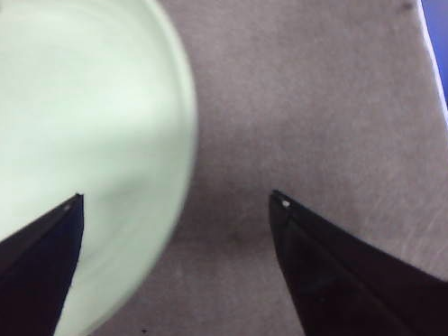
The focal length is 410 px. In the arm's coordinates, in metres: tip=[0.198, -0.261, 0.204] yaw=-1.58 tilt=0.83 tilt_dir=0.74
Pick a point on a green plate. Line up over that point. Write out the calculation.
Green plate: pixel (35, 115)
Where the gripper would land: (345, 210)
Gap right in the picture ≈ -0.116 m
Gap up in the picture ≈ 0.052 m
Picture right, in the arm's axes = (cos(yaw), sin(yaw)) = (cos(-1.58), sin(-1.58)) = (-0.009, -1.000)
Picture up, in the arm's axes = (-sin(yaw), cos(yaw)) = (1.000, -0.009)
Move = gap right × picture right + gap up × picture up = -0.116 × (-0.009, -1.000) + 0.052 × (1.000, -0.009) = (0.053, 0.116) m
Goal = tip + move = (0.198, -0.261) + (0.053, 0.116) = (0.251, -0.145) m
Distance to move = √(0.053² + 0.116²) = 0.128 m
Already lined up (within 0.02 m)? 0.128 ≥ 0.02, so no
